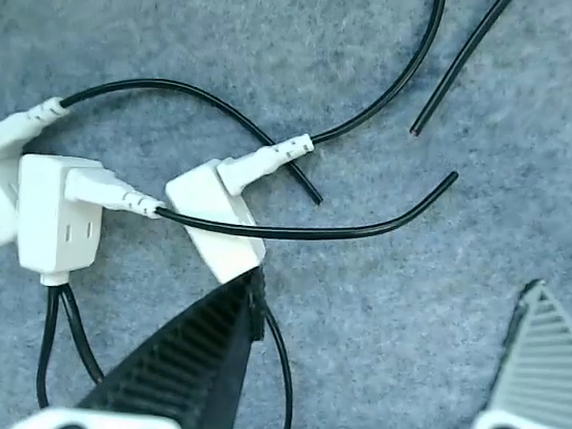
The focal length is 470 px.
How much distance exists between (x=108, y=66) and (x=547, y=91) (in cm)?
17.5

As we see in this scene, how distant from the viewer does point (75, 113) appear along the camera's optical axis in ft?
0.683

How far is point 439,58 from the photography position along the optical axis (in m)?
0.178

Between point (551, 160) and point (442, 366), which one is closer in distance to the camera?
point (551, 160)

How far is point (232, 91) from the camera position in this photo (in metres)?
0.194

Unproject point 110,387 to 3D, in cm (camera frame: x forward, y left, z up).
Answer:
(8.6, 3.2, -3.1)

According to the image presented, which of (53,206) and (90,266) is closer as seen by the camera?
(53,206)

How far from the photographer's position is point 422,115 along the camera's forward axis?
0.182m

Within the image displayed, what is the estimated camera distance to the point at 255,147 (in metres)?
0.200

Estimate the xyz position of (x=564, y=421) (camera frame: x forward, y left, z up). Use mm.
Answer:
(79, -47, -35)

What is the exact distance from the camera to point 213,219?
0.182 metres

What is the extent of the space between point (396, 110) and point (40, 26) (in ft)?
0.500

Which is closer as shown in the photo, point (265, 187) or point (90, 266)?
point (265, 187)

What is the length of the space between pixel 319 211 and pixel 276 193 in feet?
0.068

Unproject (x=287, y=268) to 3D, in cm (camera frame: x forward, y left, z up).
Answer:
(21.4, -0.1, -2.5)

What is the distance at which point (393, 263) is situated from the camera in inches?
8.05

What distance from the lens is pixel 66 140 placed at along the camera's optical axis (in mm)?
213

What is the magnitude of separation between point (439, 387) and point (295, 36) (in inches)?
6.65

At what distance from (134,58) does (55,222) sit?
0.075m

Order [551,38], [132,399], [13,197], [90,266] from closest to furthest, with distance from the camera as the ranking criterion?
[132,399], [551,38], [13,197], [90,266]

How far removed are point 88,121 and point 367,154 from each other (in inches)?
4.84

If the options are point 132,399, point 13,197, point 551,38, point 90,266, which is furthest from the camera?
point 90,266

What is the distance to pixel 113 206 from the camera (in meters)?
0.186
